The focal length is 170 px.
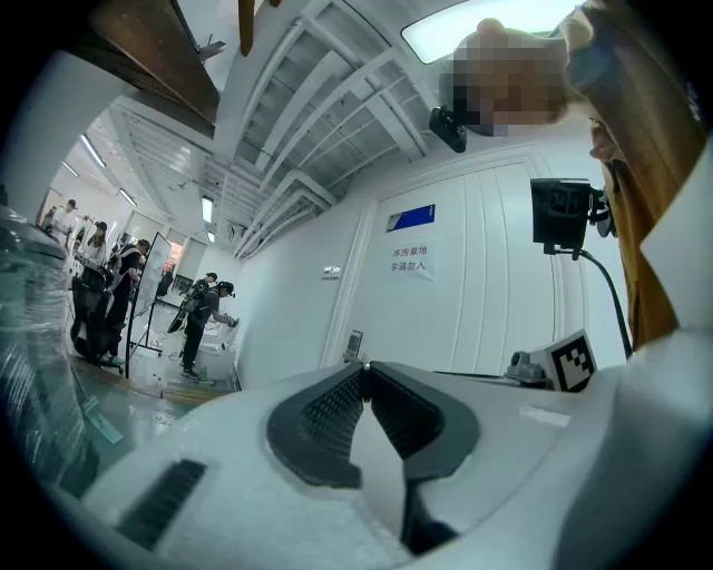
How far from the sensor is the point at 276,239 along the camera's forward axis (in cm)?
264.1

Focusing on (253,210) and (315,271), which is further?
(253,210)

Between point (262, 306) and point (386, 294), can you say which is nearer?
point (386, 294)

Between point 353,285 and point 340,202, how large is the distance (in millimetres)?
960

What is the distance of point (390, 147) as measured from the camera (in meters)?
1.000

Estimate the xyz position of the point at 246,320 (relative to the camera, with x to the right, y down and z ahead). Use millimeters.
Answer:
(-1875, 600, 2440)

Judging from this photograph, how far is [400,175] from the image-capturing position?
104.6cm

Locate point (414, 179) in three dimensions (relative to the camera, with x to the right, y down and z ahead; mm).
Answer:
(335, -641, 909)

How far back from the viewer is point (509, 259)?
49.2cm

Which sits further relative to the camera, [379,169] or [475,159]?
[379,169]

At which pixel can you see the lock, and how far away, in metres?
[354, 344], 0.833 metres

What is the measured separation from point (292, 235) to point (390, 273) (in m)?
1.758

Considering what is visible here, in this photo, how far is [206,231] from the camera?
120.18 inches

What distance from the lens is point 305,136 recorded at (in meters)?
1.168

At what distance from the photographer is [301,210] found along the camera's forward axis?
1846 millimetres

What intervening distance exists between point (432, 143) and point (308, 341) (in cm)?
168.2

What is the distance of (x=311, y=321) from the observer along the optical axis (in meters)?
1.159

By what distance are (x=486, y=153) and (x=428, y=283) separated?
77.6cm
